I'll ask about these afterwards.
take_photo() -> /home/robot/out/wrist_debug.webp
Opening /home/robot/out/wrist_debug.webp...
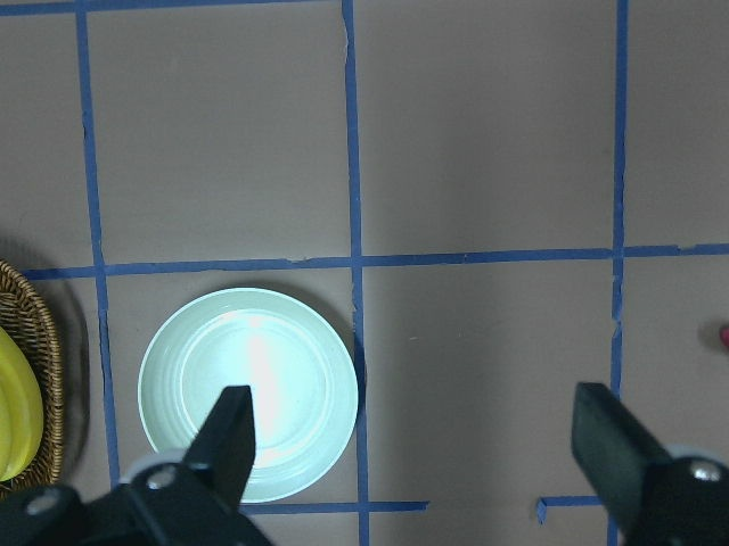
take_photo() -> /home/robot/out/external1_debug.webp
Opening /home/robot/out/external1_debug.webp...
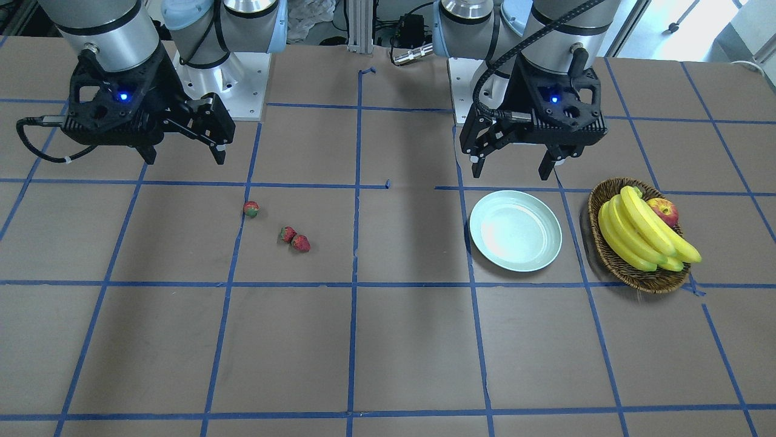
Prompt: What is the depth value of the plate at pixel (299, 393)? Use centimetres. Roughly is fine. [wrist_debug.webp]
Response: 49

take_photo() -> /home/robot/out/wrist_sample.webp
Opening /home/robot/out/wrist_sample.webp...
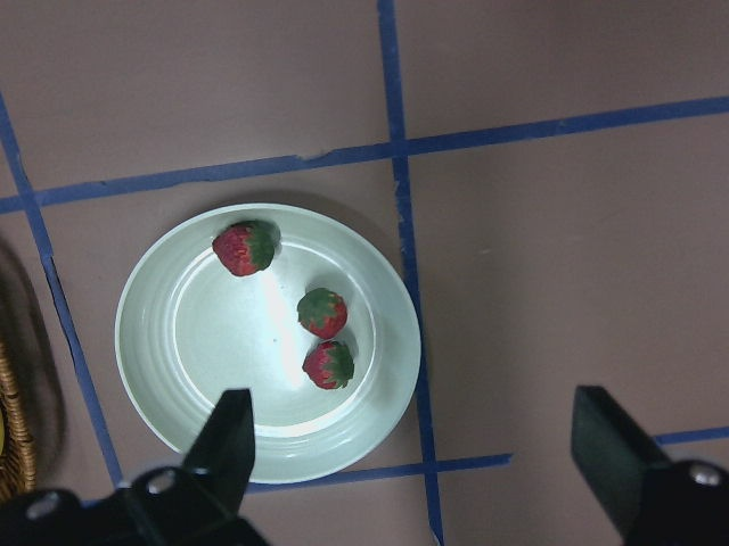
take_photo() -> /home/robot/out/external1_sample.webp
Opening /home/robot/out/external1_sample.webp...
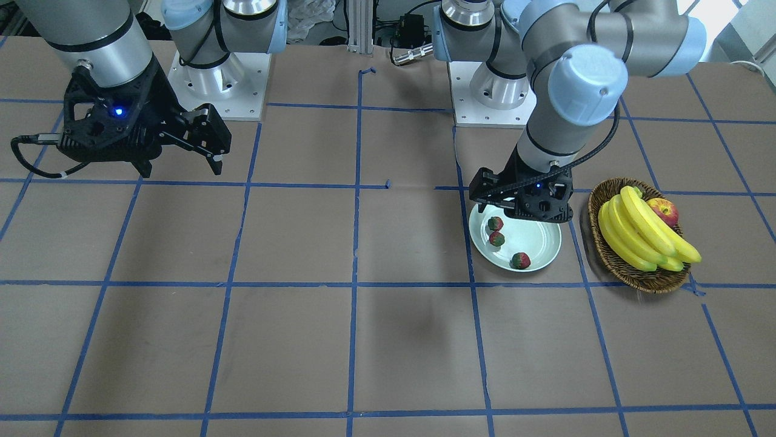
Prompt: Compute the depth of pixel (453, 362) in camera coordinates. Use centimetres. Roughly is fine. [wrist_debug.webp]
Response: 49

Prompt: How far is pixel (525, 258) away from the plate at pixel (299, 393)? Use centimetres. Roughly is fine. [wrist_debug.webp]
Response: 24

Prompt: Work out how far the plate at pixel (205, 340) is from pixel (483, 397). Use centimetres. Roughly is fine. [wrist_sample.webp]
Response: 20

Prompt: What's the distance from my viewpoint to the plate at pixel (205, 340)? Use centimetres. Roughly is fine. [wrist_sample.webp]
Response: 36

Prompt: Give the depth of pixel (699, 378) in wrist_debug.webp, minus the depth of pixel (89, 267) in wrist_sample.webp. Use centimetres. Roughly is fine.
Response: 15

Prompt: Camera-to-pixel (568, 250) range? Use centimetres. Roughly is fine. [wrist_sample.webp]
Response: 35

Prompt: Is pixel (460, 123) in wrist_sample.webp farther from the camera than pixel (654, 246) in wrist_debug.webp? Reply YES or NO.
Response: NO

